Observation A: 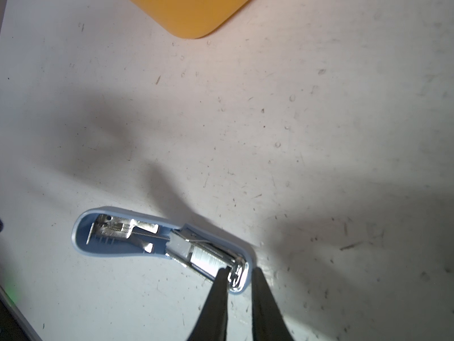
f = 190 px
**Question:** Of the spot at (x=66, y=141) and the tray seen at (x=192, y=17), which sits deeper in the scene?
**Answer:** spot at (x=66, y=141)

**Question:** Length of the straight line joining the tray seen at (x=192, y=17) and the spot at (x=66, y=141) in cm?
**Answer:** 21

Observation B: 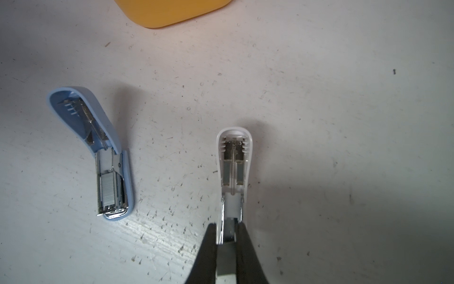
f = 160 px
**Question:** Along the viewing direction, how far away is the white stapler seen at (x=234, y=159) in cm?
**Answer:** 13

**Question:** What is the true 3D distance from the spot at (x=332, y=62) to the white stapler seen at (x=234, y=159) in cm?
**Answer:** 15

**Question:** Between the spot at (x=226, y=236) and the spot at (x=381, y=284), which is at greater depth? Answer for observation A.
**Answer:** spot at (x=226, y=236)

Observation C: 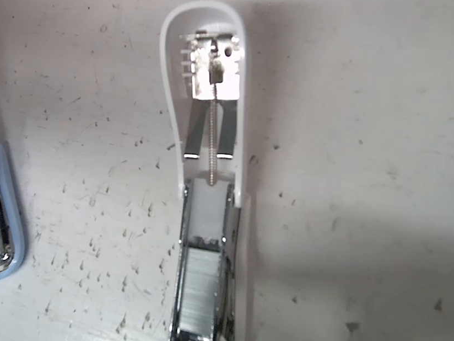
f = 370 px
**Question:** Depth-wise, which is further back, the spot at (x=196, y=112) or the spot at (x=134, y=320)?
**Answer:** spot at (x=134, y=320)

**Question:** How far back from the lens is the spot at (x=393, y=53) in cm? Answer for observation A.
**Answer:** 9

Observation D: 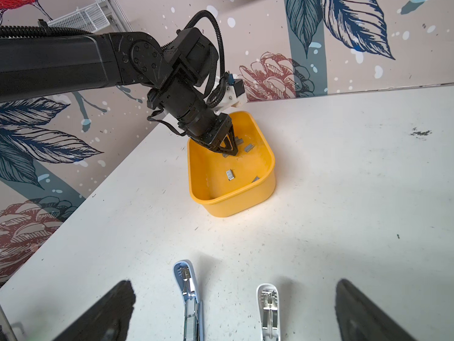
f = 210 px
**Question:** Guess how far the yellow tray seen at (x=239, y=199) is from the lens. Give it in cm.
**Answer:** 35

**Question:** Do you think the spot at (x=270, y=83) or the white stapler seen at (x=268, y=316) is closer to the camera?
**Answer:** white stapler seen at (x=268, y=316)

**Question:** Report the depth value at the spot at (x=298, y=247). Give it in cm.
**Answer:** 30

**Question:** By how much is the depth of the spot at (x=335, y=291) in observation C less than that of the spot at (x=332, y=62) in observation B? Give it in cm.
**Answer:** 4

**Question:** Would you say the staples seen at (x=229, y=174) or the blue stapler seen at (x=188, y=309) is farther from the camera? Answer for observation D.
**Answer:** staples

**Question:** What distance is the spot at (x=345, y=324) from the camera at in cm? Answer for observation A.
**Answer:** 10

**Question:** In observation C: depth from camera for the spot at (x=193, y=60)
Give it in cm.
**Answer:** 12

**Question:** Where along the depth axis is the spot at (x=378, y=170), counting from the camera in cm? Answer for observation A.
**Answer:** 9

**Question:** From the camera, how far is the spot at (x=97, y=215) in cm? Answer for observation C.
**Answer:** 15

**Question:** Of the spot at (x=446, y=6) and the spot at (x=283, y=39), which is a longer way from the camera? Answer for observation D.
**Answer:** spot at (x=283, y=39)

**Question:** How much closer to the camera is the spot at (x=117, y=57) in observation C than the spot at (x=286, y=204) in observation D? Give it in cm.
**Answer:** 20

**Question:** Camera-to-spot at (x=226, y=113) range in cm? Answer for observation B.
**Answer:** 16

